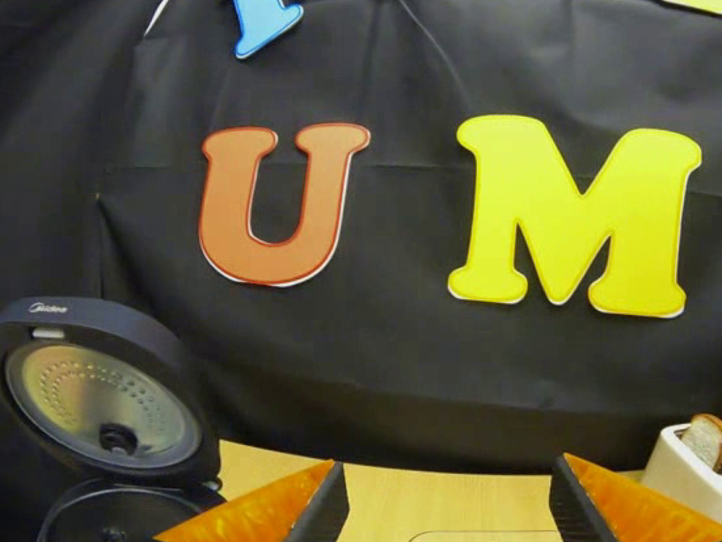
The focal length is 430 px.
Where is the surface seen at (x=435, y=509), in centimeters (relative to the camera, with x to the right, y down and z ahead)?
(8.8, 38.6, 49.5)

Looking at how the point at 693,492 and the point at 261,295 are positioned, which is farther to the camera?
the point at 261,295

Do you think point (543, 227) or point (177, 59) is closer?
point (543, 227)

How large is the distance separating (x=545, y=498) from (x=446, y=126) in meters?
0.632

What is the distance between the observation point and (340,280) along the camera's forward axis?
23.57 inches

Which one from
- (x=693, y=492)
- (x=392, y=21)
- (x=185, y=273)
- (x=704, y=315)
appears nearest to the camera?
(x=693, y=492)

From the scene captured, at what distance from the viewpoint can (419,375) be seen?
56.2 cm

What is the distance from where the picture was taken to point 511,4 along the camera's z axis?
46.6 cm

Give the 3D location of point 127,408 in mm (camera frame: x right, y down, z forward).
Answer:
(-208, 125, 298)

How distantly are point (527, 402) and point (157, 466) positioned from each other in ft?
1.558

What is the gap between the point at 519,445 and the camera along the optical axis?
547 mm

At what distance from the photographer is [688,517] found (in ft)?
0.214

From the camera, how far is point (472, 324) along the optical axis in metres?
0.534

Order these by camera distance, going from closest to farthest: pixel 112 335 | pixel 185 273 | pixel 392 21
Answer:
pixel 112 335 < pixel 392 21 < pixel 185 273

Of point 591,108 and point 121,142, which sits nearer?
point 591,108

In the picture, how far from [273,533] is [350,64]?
2.209ft

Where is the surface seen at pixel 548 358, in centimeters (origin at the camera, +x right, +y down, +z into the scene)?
(24.7, 13.4, 50.1)

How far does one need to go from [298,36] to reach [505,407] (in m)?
0.770

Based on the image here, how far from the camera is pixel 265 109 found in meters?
0.655

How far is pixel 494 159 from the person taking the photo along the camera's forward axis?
0.497 meters

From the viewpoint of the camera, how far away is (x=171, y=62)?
0.716 m

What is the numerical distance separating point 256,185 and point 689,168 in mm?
637

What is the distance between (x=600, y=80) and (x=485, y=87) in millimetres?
157
